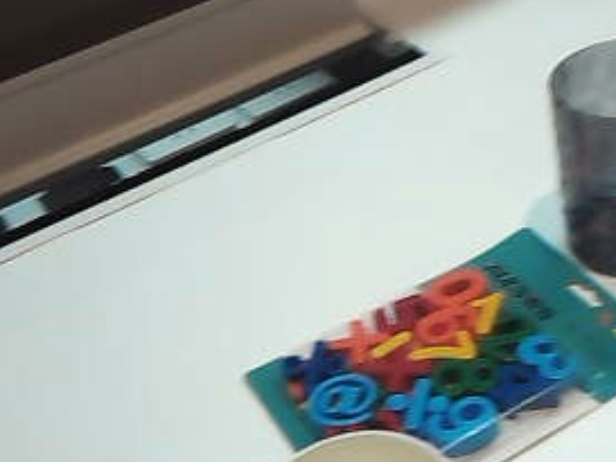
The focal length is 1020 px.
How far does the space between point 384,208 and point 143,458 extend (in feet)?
0.688

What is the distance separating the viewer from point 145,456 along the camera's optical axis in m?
0.496

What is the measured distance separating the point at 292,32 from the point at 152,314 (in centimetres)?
29.6

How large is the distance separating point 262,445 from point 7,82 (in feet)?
1.160

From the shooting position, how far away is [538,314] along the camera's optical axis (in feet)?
1.665

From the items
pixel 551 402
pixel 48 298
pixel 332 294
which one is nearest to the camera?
pixel 551 402

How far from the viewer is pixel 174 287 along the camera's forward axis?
1.958 feet

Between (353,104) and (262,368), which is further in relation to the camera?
(353,104)

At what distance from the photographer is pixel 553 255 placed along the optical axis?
0.541 meters

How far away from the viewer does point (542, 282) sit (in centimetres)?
52.5

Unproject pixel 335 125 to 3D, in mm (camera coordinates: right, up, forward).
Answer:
(19, 71, 697)

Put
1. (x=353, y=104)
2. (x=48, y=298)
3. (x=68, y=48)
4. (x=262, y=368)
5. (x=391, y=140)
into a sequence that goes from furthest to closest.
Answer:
(x=68, y=48) → (x=353, y=104) → (x=391, y=140) → (x=48, y=298) → (x=262, y=368)

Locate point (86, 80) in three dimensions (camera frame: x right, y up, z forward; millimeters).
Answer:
(-148, 102, 740)

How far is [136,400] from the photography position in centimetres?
52.9

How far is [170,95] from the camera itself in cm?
76.8

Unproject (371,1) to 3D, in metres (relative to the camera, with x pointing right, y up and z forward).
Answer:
(0.051, 0.183, 0.834)

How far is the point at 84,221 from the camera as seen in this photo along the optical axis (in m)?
0.669

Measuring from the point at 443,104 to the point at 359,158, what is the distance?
0.249 feet

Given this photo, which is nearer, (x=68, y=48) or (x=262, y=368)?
(x=262, y=368)

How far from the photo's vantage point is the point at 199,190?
0.669 metres

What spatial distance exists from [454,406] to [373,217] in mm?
176

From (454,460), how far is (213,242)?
235mm

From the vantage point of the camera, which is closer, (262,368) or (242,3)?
(262,368)
